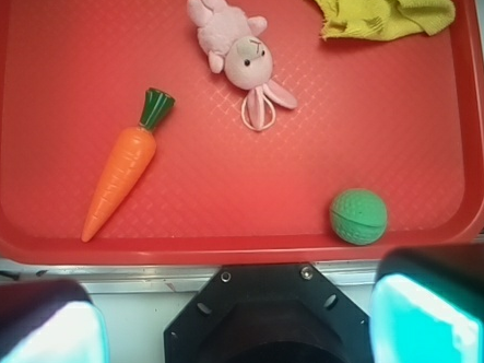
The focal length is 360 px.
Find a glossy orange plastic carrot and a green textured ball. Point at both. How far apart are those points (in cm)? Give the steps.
Glossy orange plastic carrot: pixel (121, 177), depth ≈ 26.9 cm
Green textured ball: pixel (358, 217), depth ≈ 26.4 cm
Offset across the image ≈ 17.9 cm
Depth offset = 26.9 − 26.4 = 0.5 cm
Straight-line distance = √(offset across the image² + depth offset²) = √(17.9² + 0.5²) = 17.9 cm
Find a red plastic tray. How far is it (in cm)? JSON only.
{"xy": [40, 51], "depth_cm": 29.3}
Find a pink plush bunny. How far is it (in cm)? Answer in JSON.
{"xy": [237, 51], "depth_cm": 26.5}
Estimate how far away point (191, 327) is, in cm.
26.6
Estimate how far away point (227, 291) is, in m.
0.27
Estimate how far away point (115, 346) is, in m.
0.28
